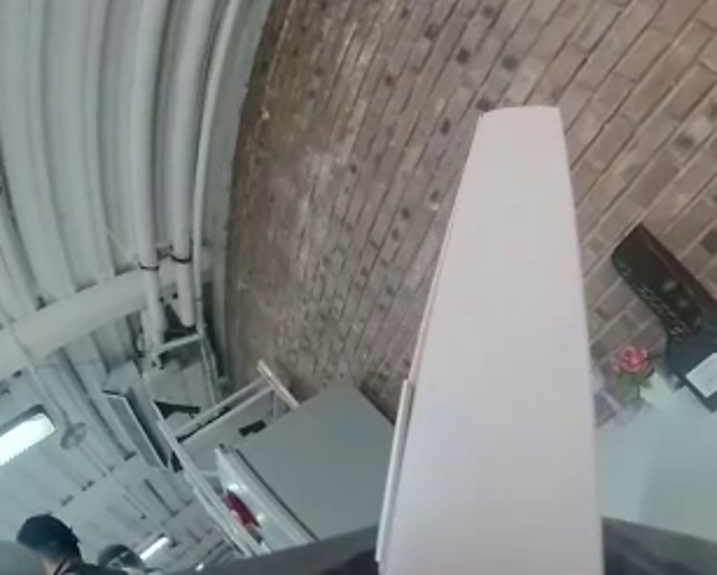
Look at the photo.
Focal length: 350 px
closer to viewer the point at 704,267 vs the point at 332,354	point at 704,267
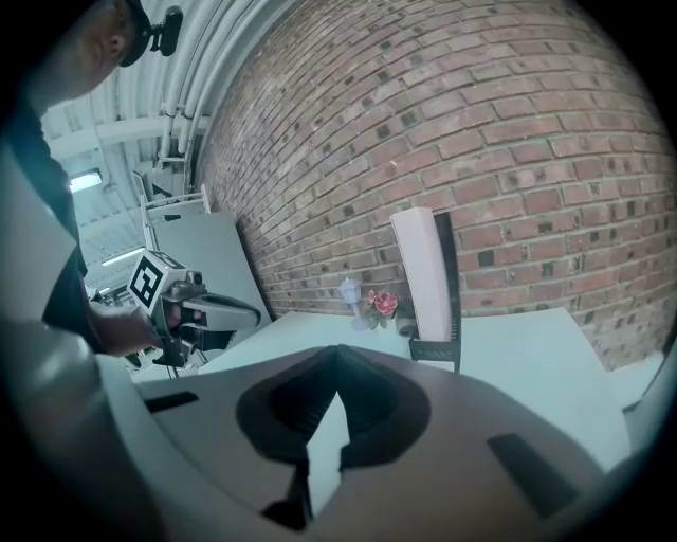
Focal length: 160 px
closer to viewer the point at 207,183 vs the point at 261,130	point at 261,130
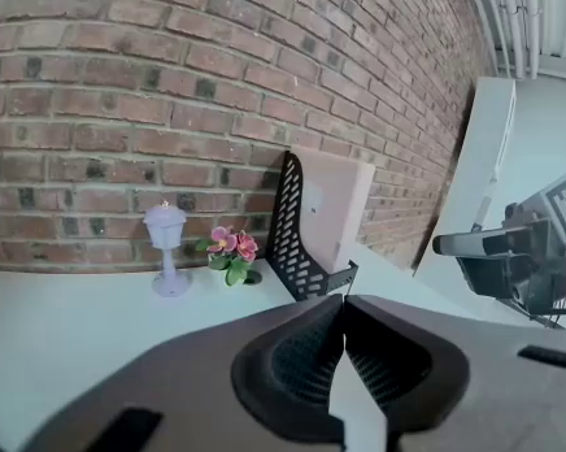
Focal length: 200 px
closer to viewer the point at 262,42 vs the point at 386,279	point at 262,42
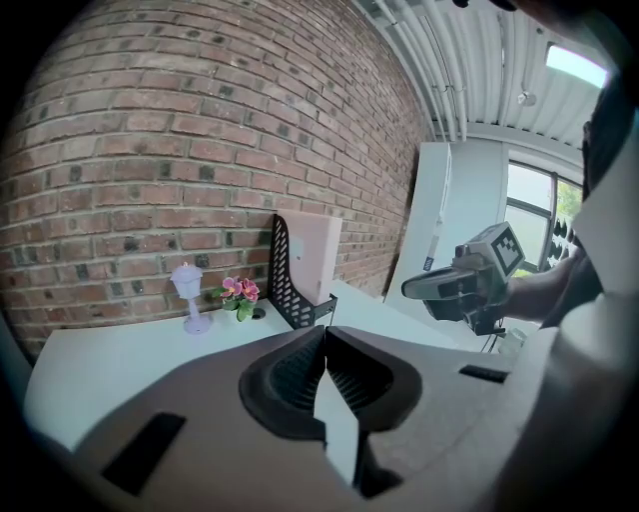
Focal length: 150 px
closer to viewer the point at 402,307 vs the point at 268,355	point at 268,355
